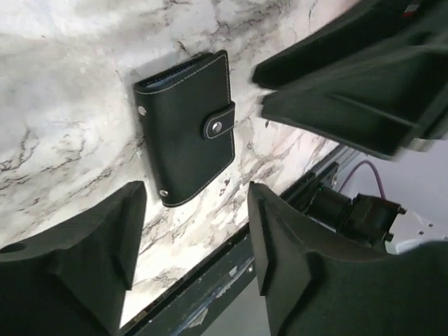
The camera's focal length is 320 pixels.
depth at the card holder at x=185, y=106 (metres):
0.209
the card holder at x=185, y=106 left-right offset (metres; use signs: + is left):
0.010
